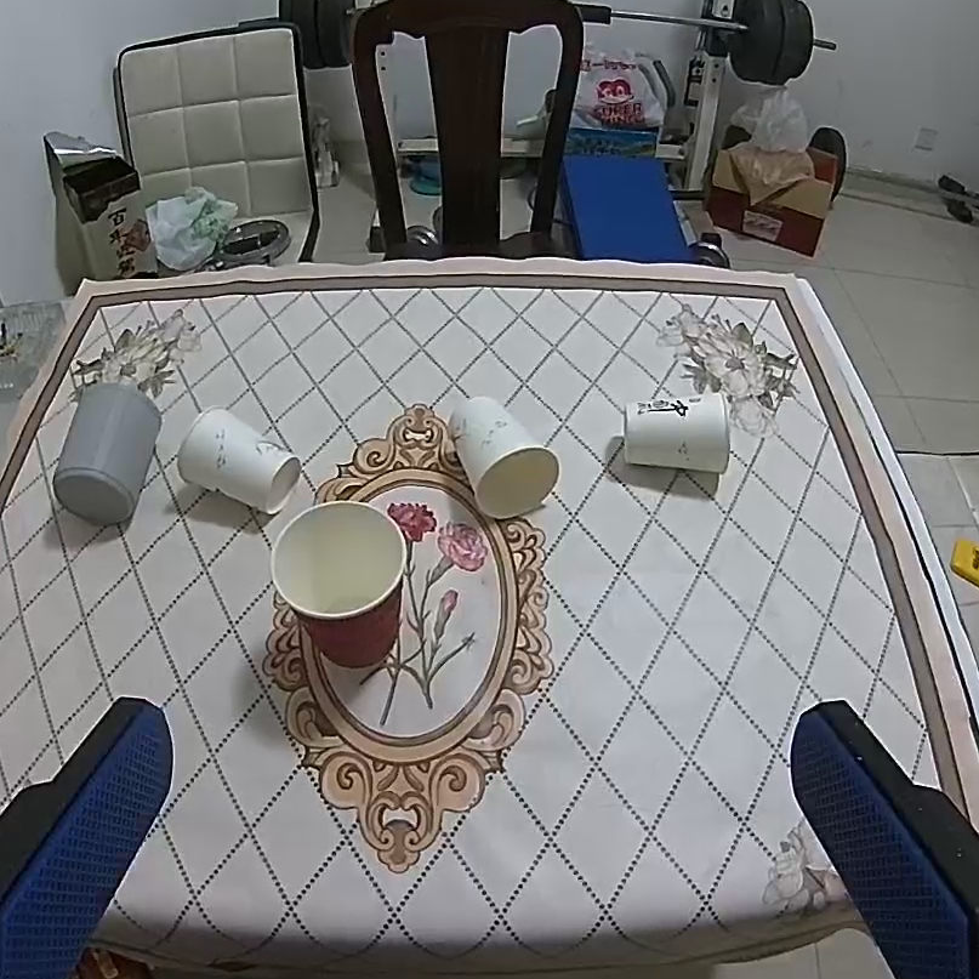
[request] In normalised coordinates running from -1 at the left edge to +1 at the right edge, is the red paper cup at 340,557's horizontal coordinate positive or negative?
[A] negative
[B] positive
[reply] A
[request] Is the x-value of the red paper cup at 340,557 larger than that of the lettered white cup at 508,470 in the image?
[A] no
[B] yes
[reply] A
